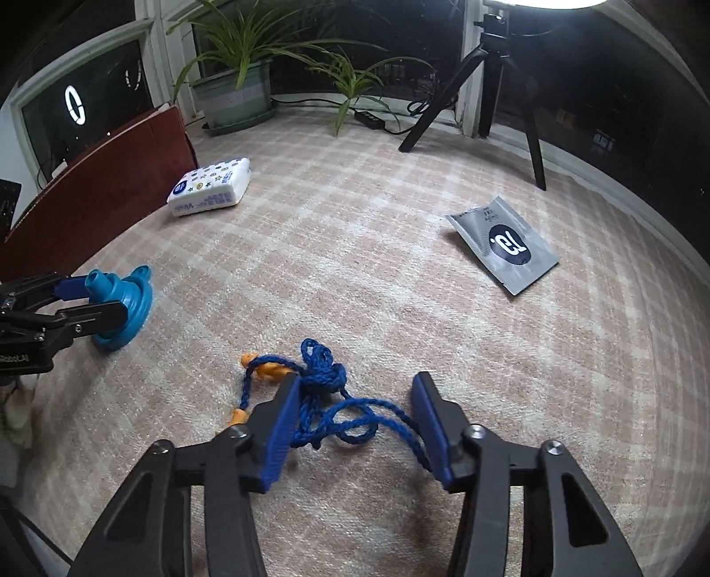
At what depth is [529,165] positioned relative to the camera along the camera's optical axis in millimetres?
280

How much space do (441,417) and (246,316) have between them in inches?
4.65

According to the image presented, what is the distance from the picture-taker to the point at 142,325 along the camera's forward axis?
14.7cm

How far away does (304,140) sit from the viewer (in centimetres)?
30.2

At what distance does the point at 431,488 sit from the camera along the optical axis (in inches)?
3.83

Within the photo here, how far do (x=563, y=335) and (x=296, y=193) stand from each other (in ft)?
0.771

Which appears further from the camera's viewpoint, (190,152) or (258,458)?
(190,152)

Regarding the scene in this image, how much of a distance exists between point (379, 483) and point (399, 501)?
0.012 metres

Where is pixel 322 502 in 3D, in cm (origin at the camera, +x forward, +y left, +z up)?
(9.5, 1.4, -8.3)

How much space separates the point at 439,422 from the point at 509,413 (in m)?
0.061

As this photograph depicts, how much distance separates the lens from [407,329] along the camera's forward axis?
0.471ft

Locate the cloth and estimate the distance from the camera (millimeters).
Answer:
(355, 274), 166 millimeters

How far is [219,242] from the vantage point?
19.0cm

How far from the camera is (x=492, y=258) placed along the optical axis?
16.9 cm

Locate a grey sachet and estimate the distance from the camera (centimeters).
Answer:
(504, 244), 17.5 centimeters

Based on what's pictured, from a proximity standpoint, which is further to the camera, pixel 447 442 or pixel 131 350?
pixel 131 350

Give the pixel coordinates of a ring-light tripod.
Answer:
(488, 84)

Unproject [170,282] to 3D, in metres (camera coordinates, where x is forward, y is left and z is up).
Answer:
(0.169, 0.137, 0.020)

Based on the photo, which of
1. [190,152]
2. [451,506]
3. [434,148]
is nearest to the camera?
[451,506]

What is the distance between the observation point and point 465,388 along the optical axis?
12.4 centimetres
